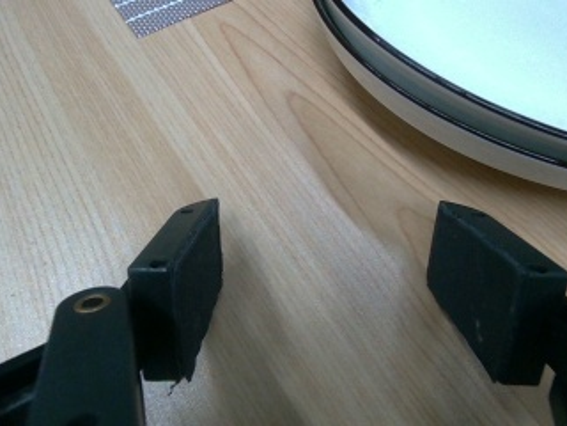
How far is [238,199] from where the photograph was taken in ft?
0.393

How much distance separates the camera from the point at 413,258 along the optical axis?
0.358ft

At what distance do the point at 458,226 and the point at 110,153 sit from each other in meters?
0.109

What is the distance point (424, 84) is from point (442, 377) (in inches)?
2.80

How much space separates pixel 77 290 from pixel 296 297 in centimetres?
6.0

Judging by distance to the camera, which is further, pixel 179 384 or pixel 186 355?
pixel 179 384

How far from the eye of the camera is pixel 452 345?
97 mm

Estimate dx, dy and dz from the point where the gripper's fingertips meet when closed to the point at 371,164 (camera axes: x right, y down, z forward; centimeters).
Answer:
(1.8, -2.2, 1.3)

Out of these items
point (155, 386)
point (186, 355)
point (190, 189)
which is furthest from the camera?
point (190, 189)

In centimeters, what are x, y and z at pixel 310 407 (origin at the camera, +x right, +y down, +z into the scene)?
(0.7, 4.6, 9.1)

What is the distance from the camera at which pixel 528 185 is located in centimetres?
12.1

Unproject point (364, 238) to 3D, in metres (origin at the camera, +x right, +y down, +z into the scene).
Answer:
(0.024, 0.007, 0.113)

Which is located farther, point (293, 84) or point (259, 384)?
point (293, 84)

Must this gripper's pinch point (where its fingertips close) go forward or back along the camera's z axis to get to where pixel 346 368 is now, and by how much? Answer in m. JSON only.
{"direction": "back", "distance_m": 0.017}

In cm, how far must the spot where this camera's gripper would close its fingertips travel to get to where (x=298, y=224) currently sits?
0.7

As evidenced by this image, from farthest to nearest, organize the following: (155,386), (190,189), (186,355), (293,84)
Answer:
(293,84)
(190,189)
(155,386)
(186,355)

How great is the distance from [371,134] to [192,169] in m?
0.061

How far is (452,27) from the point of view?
14.1 cm

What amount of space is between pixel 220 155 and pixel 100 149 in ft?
0.135

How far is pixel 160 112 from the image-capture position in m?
0.138

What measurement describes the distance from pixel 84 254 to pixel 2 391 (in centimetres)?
5.4

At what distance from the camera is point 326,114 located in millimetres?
137

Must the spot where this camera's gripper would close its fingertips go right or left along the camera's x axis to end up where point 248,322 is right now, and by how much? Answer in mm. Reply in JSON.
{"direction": "left", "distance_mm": 19}

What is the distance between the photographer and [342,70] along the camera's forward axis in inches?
5.81

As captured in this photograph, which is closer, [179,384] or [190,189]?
[179,384]

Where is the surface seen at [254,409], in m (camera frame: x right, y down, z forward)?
(-0.007, 0.046, 0.091)

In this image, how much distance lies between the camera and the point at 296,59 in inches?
5.95
